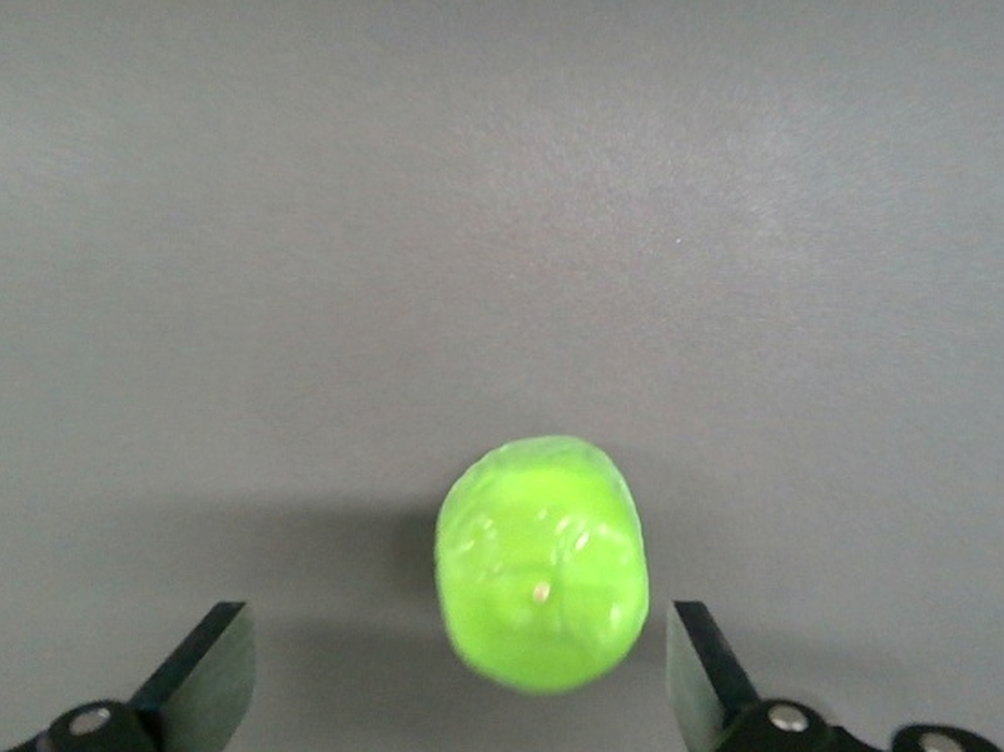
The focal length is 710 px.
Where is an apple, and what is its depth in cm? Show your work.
Position in the image: (543, 563)
Opposite edges: (435, 581), (643, 551)
Span in pixels = √((643 - 435)² + (581 - 551)²) = 210 px
Real span ≈ 5.9 cm
Distance = focal length · real span / span in pixels = 710 · 5.9 / 210 = 19.9 cm
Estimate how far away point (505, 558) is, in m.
0.185
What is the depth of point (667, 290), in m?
0.247
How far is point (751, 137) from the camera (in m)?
0.244
